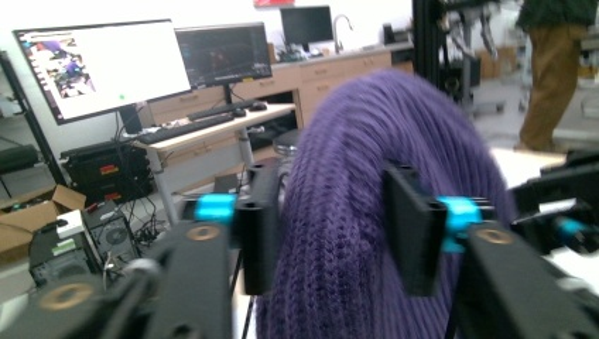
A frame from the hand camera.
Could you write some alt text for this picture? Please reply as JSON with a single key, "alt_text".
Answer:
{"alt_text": "Purple knitted fabric between the black jaws of a gripper, with computer monitors, a desk and a person standing in the background of a lab."}
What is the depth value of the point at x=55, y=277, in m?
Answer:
1.12
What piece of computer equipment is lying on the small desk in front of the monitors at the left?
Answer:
A black keyboard
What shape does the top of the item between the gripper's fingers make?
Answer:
Its top curves over in a rounded, dome-like arch.
